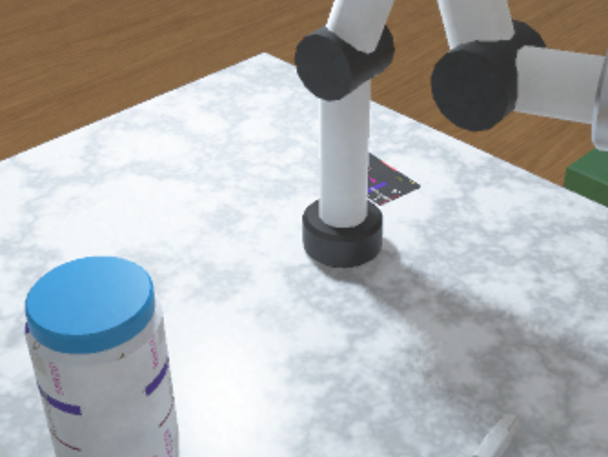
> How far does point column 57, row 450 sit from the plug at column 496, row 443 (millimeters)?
284
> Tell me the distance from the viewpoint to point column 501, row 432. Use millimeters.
598
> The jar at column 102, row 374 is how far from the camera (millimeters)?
509
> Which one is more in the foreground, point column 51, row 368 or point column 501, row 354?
point column 51, row 368
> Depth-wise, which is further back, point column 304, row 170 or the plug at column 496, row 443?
point column 304, row 170
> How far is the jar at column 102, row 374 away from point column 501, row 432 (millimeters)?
268
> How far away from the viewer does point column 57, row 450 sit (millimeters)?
567
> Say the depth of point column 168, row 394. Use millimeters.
564
